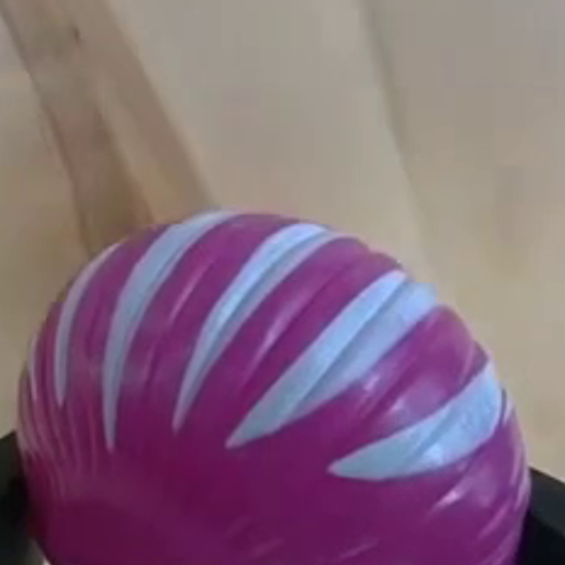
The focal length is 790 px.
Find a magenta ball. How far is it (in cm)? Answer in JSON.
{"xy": [273, 459], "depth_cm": 7.2}
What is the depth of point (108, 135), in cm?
13.2
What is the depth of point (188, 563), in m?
0.075
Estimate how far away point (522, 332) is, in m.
0.157
